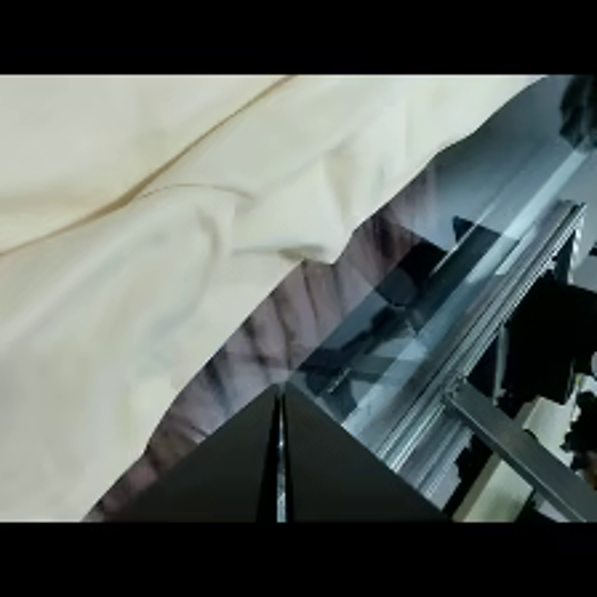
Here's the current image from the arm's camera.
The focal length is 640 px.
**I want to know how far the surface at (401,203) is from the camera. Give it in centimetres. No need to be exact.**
49 centimetres

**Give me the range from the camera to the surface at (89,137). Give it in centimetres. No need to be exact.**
24 centimetres

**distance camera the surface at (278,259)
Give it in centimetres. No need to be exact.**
36 centimetres

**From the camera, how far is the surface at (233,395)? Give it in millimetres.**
402 millimetres

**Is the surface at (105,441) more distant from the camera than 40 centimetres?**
no

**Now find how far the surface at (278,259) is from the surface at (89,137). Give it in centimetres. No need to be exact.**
14 centimetres

